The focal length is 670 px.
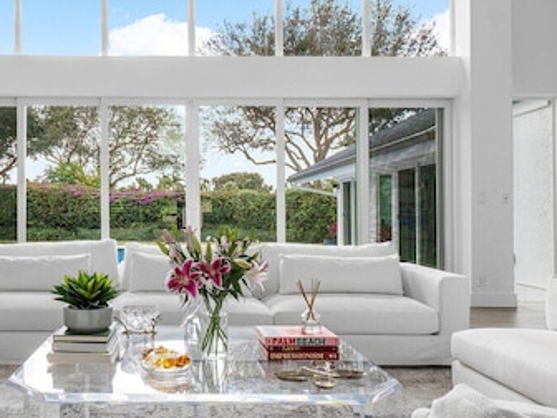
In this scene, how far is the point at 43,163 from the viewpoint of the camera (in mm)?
6910

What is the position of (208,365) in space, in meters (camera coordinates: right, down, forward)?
(-0.28, 0.63, 2.64)

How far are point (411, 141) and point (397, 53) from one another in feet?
3.13

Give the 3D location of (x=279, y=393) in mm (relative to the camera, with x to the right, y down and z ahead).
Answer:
(0, 634, 2291)

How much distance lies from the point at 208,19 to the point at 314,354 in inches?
207

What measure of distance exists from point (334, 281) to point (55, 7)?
4.62 m

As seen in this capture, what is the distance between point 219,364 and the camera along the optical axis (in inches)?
105

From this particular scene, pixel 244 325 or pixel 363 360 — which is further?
pixel 244 325

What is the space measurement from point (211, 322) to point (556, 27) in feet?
20.1

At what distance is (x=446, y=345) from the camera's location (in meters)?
4.05

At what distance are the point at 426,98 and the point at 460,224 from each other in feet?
4.50

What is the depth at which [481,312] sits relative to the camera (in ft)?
21.5

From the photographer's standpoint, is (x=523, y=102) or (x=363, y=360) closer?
(x=363, y=360)

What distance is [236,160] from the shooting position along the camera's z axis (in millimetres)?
7165

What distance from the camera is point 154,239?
7.01 meters

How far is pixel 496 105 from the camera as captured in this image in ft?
23.0

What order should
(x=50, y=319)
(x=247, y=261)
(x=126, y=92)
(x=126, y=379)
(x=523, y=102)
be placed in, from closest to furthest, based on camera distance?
(x=126, y=379), (x=247, y=261), (x=50, y=319), (x=126, y=92), (x=523, y=102)

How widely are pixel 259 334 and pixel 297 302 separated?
1.12 metres

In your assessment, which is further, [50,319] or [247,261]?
[50,319]

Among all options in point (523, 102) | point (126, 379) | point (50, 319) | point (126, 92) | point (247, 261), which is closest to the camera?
point (126, 379)

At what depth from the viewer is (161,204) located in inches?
277

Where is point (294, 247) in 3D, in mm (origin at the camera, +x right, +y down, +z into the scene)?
(101, 271, 4670)

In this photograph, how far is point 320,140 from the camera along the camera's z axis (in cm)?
730
